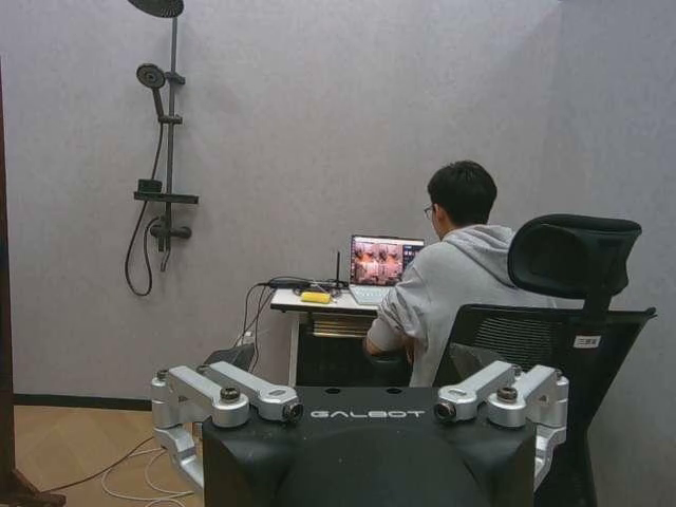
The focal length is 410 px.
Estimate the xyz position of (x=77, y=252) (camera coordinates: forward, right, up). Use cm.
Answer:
(201.3, -125.2, 1.5)

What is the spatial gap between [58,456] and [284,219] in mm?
1403

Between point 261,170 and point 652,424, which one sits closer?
point 652,424

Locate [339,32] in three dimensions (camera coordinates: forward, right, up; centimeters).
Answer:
(192.8, 3.0, 104.9)

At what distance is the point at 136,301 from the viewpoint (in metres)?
2.05

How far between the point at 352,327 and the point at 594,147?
1.22 m

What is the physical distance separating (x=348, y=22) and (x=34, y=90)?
4.933 ft

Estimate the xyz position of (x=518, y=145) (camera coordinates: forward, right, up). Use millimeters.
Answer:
(2012, 904, 542)

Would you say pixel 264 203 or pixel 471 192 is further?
pixel 264 203

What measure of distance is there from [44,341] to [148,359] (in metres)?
0.52

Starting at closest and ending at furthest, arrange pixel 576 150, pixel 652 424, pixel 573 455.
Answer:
1. pixel 573 455
2. pixel 652 424
3. pixel 576 150

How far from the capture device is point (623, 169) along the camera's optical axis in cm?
149.0

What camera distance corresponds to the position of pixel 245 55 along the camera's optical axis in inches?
75.89

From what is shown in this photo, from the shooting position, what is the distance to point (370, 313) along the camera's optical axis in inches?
61.31

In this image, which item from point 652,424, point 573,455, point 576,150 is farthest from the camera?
point 576,150

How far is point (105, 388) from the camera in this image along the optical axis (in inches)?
82.53

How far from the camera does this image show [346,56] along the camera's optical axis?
6.369ft

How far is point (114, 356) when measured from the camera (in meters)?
2.08

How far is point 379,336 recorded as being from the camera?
44.20 inches

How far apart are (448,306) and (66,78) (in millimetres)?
2015

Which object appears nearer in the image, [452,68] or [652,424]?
[652,424]

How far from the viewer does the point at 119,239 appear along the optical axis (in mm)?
2009

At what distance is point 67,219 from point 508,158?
7.128 ft
